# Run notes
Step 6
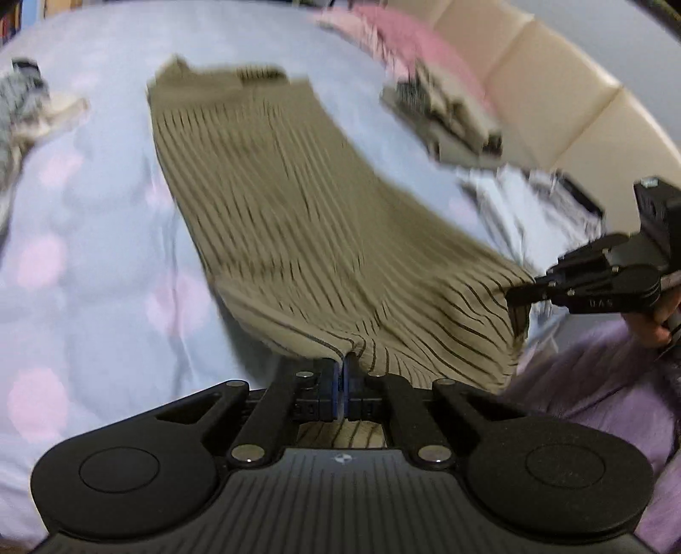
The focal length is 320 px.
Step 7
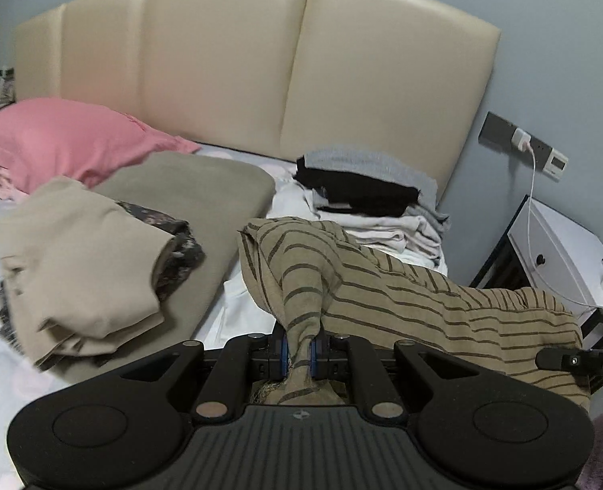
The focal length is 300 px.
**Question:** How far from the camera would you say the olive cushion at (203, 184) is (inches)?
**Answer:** 19.4 in

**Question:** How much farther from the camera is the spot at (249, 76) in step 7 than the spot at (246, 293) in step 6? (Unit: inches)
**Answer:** 14.8 in

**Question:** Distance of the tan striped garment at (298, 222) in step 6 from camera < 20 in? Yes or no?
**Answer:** yes

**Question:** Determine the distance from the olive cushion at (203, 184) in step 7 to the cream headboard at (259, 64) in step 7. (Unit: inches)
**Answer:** 14.3 in

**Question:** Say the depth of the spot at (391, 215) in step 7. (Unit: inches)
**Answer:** 16.6 in

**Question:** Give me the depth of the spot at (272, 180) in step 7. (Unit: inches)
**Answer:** 22.4 in

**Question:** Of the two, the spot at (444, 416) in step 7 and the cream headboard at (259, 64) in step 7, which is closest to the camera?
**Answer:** the spot at (444, 416) in step 7

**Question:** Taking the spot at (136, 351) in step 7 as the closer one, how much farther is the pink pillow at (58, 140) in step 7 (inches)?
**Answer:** 7.1 in

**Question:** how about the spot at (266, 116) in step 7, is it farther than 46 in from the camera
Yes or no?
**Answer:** no

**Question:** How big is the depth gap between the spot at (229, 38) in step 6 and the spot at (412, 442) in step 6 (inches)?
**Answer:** 21.8 in

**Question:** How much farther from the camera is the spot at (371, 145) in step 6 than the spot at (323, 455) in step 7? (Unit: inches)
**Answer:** 19.3 in

